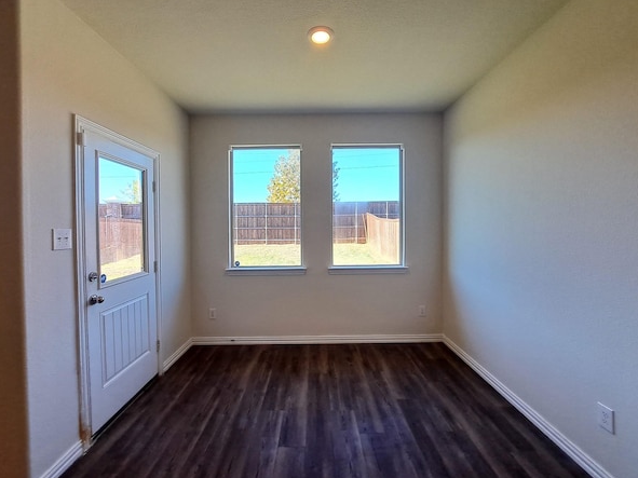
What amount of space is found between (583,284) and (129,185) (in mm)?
3105

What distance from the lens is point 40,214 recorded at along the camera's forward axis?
1525 mm

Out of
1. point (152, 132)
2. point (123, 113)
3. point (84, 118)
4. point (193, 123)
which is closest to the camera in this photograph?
point (84, 118)

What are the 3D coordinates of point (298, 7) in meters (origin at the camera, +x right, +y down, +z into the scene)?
(-0.12, -1.35, 1.68)

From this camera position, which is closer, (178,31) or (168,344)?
(178,31)

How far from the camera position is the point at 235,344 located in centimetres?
338

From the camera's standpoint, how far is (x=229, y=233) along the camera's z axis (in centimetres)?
340

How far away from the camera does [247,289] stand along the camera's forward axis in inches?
134

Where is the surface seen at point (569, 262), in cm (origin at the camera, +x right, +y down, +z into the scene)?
(146, 14, 173)

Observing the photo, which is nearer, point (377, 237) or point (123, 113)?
point (123, 113)

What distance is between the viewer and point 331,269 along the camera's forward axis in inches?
134

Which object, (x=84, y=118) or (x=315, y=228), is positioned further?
(x=315, y=228)

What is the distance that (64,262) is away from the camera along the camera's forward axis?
1677 millimetres

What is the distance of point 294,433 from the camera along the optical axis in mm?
1962

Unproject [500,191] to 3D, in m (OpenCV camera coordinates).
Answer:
(1.45, -0.38, 2.36)

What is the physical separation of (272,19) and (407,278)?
2.77 metres

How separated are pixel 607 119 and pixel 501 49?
39.3 inches

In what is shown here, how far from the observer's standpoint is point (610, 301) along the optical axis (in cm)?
150

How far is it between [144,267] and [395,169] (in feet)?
9.11

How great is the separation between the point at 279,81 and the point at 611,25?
2.13m

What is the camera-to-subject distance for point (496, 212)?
2.42 meters

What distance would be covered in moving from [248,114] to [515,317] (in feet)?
10.4

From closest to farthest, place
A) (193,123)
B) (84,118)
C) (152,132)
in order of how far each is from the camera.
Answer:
(84,118)
(152,132)
(193,123)
